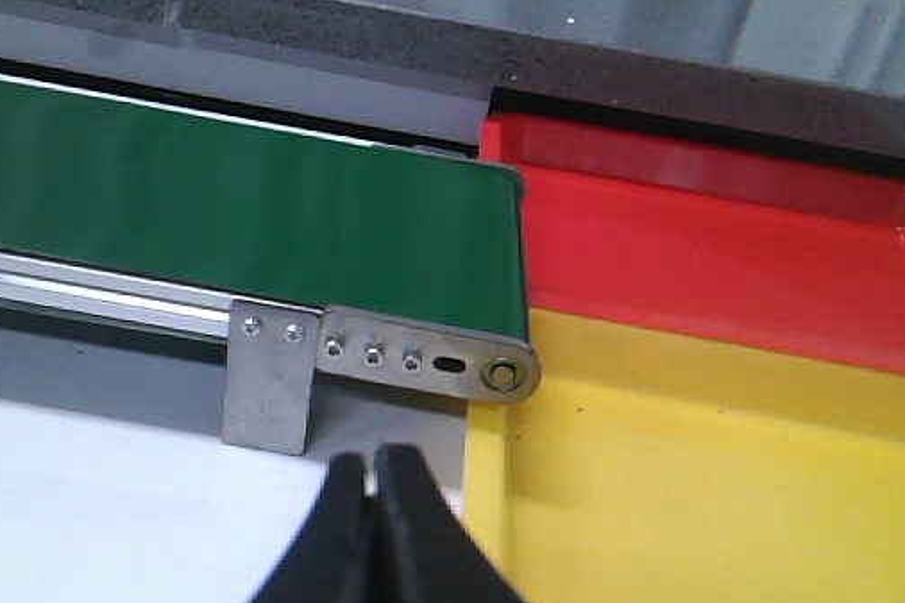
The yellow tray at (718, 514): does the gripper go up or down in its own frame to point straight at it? down
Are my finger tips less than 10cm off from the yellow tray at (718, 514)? no
